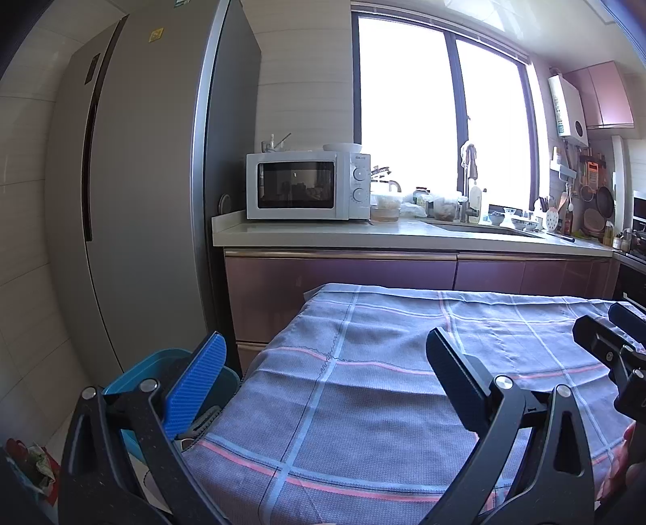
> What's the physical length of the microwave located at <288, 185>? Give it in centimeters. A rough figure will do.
Approx. 45 centimeters.
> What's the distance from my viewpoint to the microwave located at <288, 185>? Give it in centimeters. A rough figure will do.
Approx. 85 centimeters.
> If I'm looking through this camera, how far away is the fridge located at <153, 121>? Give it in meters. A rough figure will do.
Approx. 0.50 meters.
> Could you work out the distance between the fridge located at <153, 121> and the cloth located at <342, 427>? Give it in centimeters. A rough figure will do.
Approx. 80 centimeters.
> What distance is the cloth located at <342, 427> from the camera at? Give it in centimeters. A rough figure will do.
Approx. 19 centimeters.
